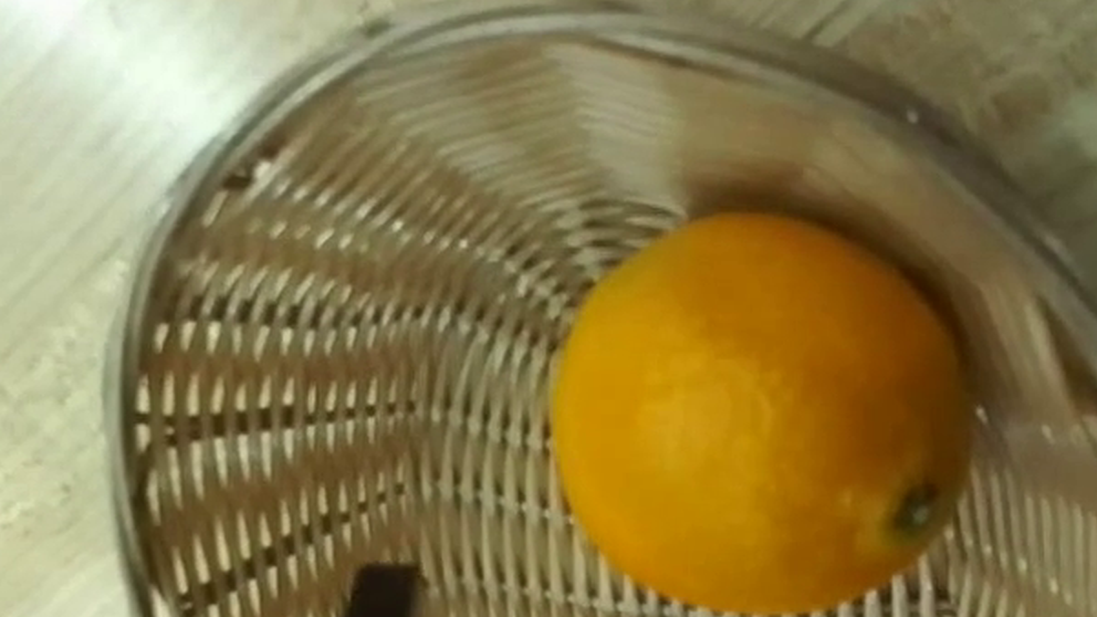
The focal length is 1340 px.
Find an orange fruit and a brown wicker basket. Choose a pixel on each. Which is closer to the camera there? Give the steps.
Orange fruit: at (762, 418), depth ≈ 17.3 cm
Brown wicker basket: at (150, 418), depth ≈ 20.6 cm
Compare the depths: 17.3 < 20.6
Closer to the camera: orange fruit
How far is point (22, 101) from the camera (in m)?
0.246
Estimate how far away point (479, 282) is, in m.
0.229
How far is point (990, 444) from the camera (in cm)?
20.2
